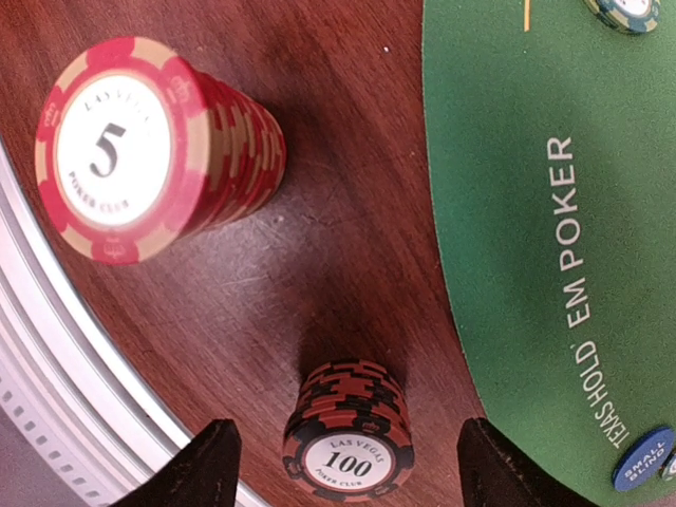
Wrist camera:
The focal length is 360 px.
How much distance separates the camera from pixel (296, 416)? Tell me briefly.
0.098 m, roughly.
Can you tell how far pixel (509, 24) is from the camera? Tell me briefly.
Roughly 0.094 m from the viewpoint.
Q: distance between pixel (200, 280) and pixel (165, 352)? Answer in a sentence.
My estimate is 0.036 m.
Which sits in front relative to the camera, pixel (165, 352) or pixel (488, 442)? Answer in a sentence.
I'd say pixel (488, 442).
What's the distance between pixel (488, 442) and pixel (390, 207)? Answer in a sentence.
That's roughly 0.074 m.
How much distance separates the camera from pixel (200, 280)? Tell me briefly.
0.118 m, roughly.
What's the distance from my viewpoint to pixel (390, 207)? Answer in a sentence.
The camera is 0.111 m from pixel (390, 207).
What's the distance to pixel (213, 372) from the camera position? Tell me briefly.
0.126 m.
